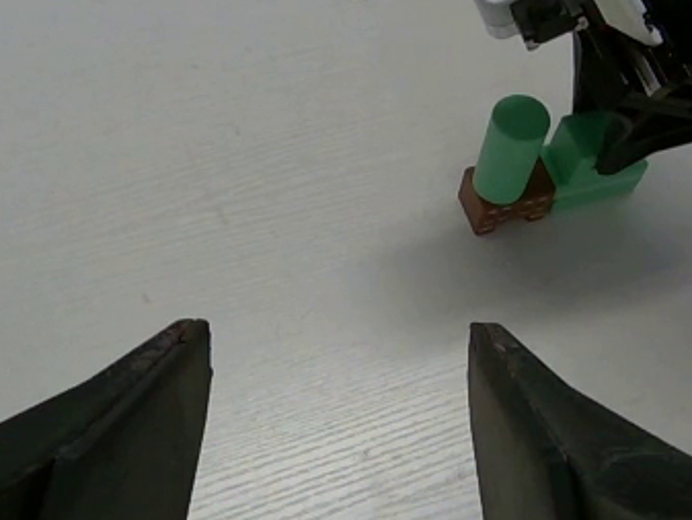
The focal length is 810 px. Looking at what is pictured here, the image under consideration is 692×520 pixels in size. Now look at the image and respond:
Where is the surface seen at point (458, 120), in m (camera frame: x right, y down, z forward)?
(0.071, -0.088, 0.505)

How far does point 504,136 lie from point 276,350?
0.530ft

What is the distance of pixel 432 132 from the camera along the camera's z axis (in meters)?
0.500

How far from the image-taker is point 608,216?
475mm

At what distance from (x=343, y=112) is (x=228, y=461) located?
0.225 metres

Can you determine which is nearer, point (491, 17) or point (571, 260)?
point (491, 17)

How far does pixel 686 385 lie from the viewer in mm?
427

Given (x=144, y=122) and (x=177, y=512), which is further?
(x=144, y=122)

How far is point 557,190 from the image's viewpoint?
45.0 centimetres

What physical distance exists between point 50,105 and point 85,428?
17.64 inches

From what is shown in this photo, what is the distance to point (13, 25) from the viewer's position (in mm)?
529

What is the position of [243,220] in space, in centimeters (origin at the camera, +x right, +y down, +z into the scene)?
(-5.9, -2.2, 46.5)

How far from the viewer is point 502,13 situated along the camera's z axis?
0.300 m

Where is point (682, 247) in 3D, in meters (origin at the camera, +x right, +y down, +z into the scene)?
(0.198, -0.007, 0.467)

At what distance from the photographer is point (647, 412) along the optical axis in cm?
42.0

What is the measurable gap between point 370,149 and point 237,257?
4.24 inches

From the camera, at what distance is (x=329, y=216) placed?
468 millimetres

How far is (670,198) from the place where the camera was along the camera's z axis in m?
0.483

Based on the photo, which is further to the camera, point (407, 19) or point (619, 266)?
point (407, 19)

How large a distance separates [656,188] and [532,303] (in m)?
0.115

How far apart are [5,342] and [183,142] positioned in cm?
15.3

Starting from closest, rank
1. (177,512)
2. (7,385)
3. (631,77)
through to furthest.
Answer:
(177,512) → (631,77) → (7,385)

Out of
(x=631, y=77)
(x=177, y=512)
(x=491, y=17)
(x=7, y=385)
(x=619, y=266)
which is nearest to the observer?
(x=177, y=512)
